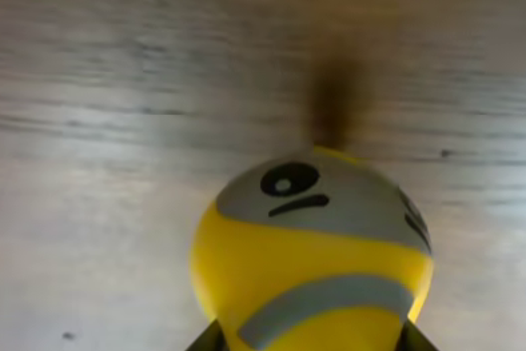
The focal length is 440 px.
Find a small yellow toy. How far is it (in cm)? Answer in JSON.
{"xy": [311, 255], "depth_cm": 8.0}
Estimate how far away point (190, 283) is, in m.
0.19
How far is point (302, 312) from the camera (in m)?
0.08
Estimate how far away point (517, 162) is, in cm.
12.6
